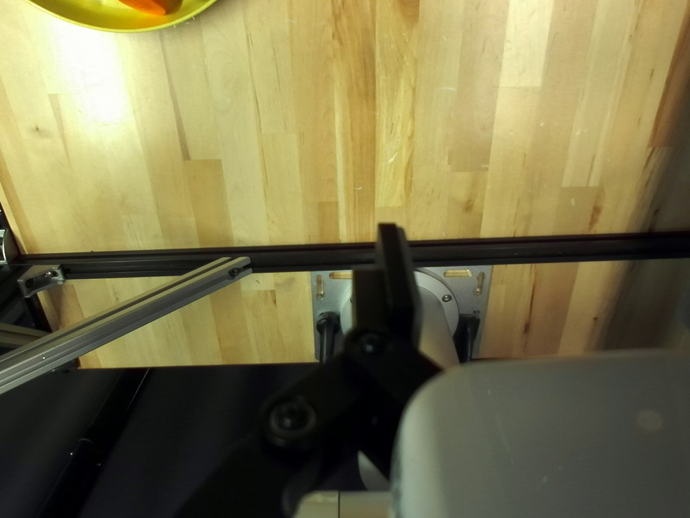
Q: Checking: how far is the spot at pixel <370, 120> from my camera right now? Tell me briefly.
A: The spot at pixel <370, 120> has a depth from the camera of 0.450m.
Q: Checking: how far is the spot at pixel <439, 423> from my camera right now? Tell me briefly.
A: The spot at pixel <439, 423> has a depth from the camera of 0.070m.
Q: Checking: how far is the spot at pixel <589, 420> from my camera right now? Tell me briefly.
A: The spot at pixel <589, 420> has a depth from the camera of 0.069m.
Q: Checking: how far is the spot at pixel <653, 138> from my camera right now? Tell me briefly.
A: The spot at pixel <653, 138> has a depth from the camera of 0.462m.
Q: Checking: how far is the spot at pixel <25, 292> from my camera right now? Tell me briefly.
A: The spot at pixel <25, 292> has a depth from the camera of 0.480m.
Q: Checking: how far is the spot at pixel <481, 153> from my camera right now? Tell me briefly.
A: The spot at pixel <481, 153> has a depth from the camera of 0.467m.
